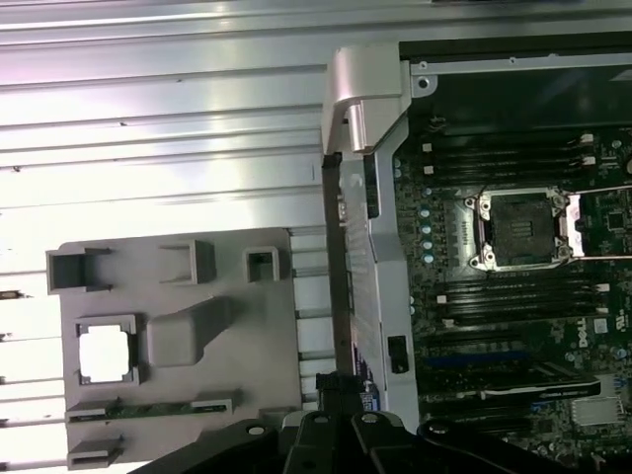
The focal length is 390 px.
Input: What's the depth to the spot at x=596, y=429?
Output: Somewhere near 356 millimetres.
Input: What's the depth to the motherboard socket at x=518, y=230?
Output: Somewhere near 360 millimetres.
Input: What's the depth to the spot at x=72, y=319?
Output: Somewhere near 360 millimetres.
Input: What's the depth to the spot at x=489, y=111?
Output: Somewhere near 310 millimetres.
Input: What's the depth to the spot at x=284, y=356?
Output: Somewhere near 365 millimetres.
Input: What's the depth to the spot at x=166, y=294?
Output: Somewhere near 363 millimetres.
